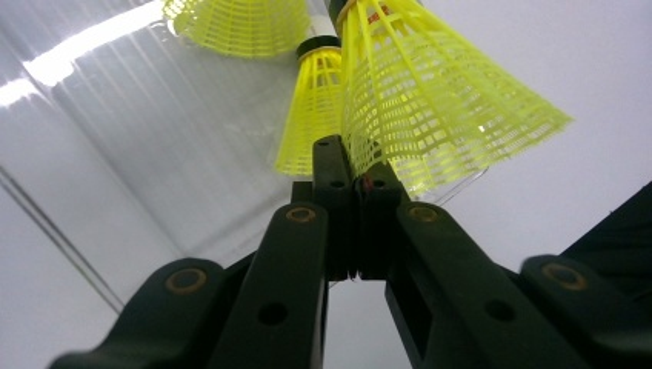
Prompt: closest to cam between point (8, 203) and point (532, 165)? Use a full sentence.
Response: From the camera's viewpoint, the closer of point (8, 203) and point (532, 165) is point (8, 203).

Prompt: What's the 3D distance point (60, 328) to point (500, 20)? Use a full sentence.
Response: In the real scene, point (60, 328) and point (500, 20) are separated by 0.326 m, point to point.

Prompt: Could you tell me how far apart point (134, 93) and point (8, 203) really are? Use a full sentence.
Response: The vector from point (134, 93) to point (8, 203) has a length of 0.084 m.

